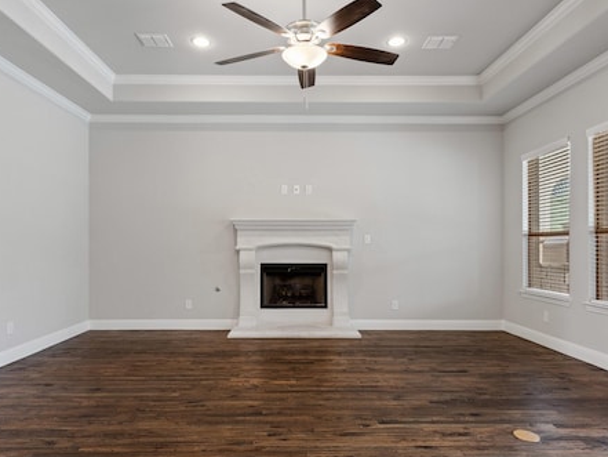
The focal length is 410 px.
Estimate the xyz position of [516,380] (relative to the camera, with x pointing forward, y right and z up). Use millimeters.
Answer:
(3514, 1784, -1281)

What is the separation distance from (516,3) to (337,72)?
189 cm

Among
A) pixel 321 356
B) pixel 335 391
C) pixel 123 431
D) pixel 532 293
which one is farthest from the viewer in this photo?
pixel 532 293

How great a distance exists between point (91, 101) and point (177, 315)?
2.86 meters

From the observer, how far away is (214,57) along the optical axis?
4.31m

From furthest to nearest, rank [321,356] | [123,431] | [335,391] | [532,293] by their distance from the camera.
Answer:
[532,293] → [321,356] → [335,391] → [123,431]

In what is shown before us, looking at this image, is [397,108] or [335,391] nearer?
[335,391]

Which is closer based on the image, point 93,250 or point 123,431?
point 123,431

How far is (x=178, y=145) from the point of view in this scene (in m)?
5.50

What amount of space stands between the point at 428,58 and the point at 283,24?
5.47 ft

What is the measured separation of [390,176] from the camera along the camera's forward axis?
563 centimetres

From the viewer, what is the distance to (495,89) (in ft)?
15.4

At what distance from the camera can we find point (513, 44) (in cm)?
419

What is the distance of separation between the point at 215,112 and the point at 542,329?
185 inches

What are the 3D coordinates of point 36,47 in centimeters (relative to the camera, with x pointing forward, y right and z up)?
(348, -231, 155)

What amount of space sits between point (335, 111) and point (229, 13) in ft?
6.83

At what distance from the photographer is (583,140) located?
4204 millimetres

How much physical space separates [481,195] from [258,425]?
4.46m

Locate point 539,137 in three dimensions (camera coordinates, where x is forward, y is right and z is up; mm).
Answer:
(4906, 2726, 1052)

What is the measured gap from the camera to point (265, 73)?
476cm

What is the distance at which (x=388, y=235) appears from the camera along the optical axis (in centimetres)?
560

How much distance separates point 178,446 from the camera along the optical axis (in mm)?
2257

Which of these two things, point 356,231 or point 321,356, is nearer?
point 321,356
